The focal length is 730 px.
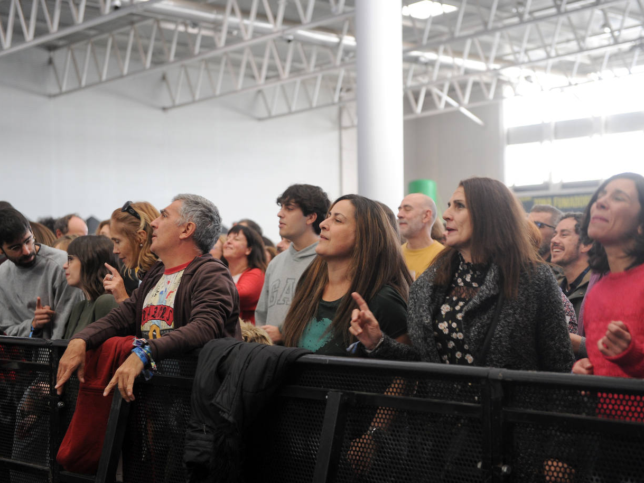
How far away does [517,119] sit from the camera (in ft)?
64.1

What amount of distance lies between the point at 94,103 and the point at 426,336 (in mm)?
14484

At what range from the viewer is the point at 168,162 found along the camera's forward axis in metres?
16.4

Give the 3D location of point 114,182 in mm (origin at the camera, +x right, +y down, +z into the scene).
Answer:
(-4425, -1256, 15499)

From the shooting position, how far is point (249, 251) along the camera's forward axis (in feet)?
16.7

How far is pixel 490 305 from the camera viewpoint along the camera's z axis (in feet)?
7.49

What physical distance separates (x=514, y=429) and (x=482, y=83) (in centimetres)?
1587

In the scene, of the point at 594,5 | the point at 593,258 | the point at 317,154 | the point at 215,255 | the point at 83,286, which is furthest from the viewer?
the point at 317,154

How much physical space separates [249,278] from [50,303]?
131 centimetres

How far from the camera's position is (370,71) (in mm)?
5427

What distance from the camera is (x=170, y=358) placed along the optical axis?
234 cm

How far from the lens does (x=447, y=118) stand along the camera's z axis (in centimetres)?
2102

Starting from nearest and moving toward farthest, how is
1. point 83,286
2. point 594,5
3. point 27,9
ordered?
point 83,286, point 594,5, point 27,9

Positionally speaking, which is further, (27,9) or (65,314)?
(27,9)

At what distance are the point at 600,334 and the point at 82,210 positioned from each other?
14153 mm

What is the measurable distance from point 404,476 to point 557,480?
398mm

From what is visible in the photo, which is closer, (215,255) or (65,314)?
(65,314)

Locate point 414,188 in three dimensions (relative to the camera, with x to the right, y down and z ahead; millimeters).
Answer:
(1975, -1134, 15468)

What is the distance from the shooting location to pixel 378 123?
544 centimetres

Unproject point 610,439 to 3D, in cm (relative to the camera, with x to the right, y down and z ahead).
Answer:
(64, 44, 160)

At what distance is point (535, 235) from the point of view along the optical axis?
3.09 m

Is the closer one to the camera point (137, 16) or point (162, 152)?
point (137, 16)

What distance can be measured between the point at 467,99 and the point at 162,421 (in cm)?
1516
